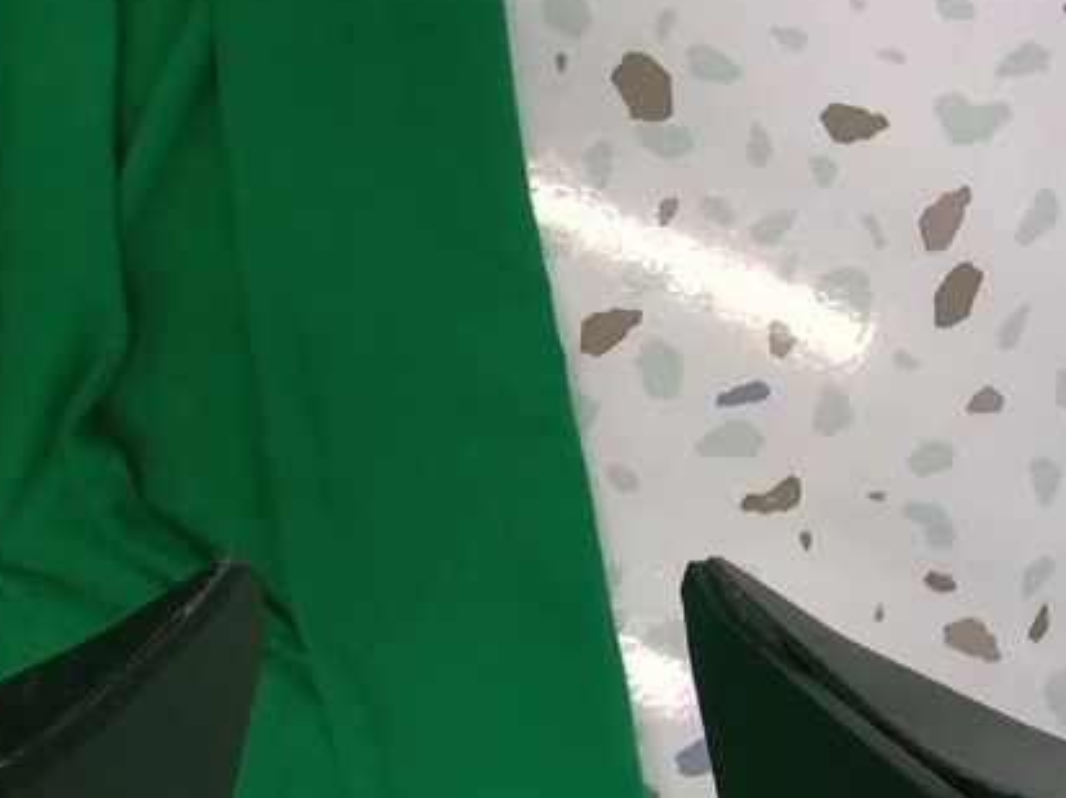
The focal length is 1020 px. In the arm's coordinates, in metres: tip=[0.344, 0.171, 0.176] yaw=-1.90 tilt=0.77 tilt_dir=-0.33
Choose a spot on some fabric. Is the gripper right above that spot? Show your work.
Fabric: at (138, 99)
Where the gripper would land: (472, 454)
Error right in the image: about -0.095 m
Error up in the image: about 0.103 m
Image right, in the arm's axes = (cos(yaw), sin(yaw)) = (cos(-1.90), sin(-1.90)) = (-0.323, -0.946)
Image up, in the arm's axes = (-sin(yaw), cos(yaw)) = (0.946, -0.323)
Move = error right * image right + error up * image up = -0.095 * (-0.323, -0.946) + 0.103 * (0.946, -0.323) = (0.128, 0.057) m
New position = tip + move = (0.344, 0.171) + (0.128, 0.057) = (0.472, 0.228) m
Length of the move = sqrt(0.128^2 + 0.057^2) = 0.140 m
Lined up (within 0.02 m)? 0.140 >= 0.02, so no
